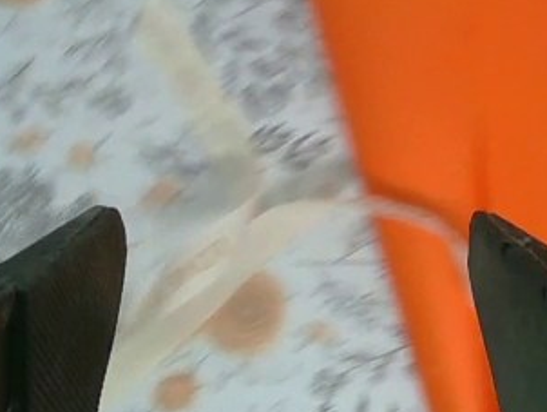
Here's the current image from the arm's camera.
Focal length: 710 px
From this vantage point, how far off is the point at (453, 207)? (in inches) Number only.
15.0
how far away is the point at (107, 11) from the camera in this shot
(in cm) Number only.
38.0
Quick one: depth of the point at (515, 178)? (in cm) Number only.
38.1
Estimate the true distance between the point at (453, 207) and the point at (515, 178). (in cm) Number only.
3.8
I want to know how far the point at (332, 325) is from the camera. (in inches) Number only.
16.0
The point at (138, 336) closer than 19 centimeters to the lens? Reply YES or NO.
NO.
